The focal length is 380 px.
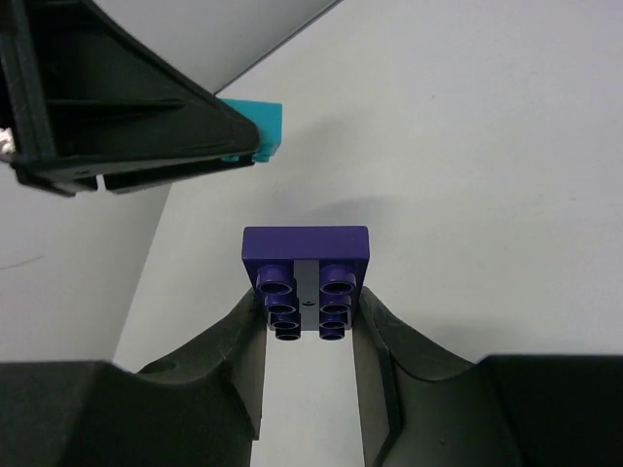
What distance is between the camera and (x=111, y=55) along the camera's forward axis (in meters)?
0.152

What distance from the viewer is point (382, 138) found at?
11.67 inches

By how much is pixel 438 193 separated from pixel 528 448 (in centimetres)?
21.6

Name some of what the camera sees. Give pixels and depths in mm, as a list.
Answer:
- teal lego [261,131]: 177 mm
- dark purple lego [307,266]: 103 mm

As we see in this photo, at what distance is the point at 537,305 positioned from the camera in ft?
0.569

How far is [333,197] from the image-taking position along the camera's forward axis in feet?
1.035

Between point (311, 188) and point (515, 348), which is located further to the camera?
point (311, 188)

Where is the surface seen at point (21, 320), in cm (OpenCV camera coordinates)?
(-45.6, 13.1, 58.6)

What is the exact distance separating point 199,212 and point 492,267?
0.423m

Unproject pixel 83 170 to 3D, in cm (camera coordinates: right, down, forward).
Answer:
(-8.9, -2.5, 14.5)

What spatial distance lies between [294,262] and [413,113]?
0.713ft

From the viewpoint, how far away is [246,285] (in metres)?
0.369

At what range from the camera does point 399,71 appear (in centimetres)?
30.9

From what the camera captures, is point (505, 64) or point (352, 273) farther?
point (505, 64)

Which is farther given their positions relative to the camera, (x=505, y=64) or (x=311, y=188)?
(x=311, y=188)

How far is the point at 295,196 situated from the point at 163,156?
0.690 feet

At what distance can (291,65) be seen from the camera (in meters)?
0.473

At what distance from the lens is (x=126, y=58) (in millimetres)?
154
